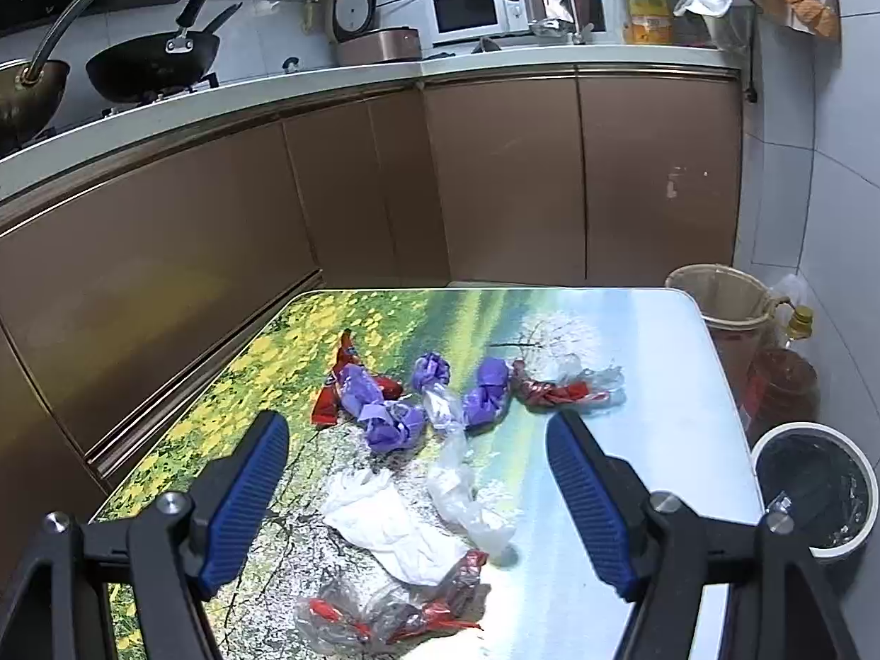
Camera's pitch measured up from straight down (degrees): 57 degrees
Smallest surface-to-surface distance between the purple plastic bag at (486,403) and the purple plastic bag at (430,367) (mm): 32 mm
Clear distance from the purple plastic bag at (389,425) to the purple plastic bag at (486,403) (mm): 36 mm
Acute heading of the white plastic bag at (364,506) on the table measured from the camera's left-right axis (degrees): 39 degrees
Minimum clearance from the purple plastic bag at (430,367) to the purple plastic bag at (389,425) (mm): 26 mm
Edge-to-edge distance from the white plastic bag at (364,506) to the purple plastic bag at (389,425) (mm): 27 mm
